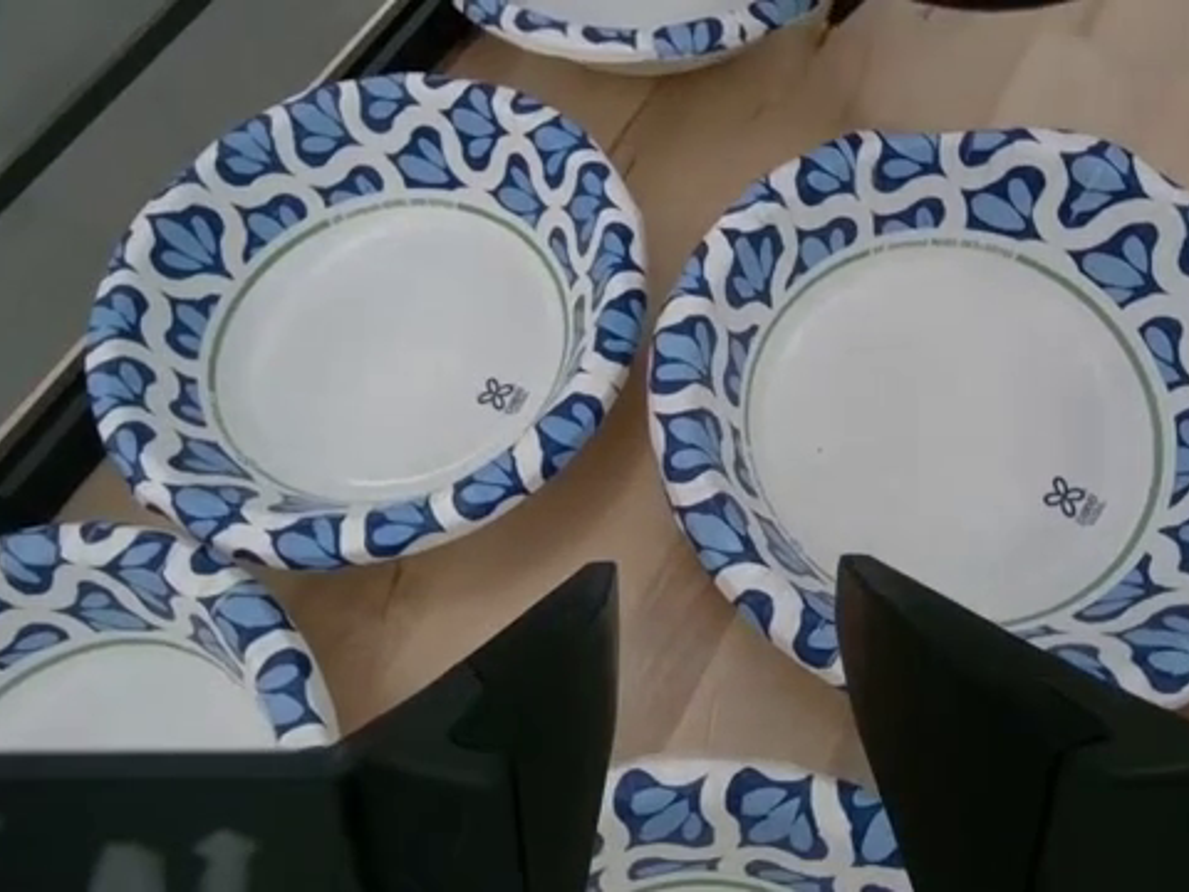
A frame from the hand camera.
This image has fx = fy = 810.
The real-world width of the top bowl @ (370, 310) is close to 18.0 cm.
